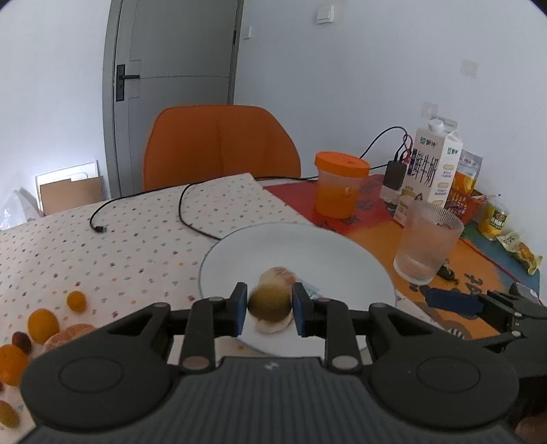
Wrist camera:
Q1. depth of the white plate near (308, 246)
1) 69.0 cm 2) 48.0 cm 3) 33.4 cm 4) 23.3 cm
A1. 3)

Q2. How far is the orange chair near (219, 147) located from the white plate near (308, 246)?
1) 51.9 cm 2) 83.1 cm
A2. 1)

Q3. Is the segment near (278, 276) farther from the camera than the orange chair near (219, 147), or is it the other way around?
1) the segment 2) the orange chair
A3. 2)

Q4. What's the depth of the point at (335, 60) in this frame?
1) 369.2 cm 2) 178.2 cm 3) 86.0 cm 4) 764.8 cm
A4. 3)

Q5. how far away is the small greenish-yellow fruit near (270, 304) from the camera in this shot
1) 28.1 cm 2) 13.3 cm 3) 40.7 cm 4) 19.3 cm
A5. 2)

